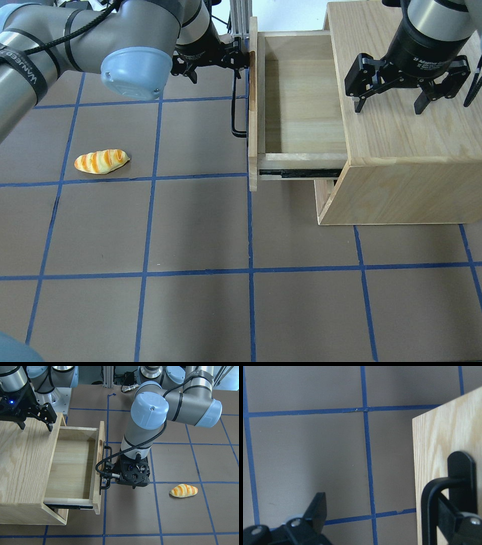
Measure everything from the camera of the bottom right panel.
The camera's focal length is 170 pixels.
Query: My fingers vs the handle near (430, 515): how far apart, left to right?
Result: 4.0 centimeters to the right
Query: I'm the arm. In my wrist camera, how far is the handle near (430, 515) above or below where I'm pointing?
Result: 0.5 centimeters down
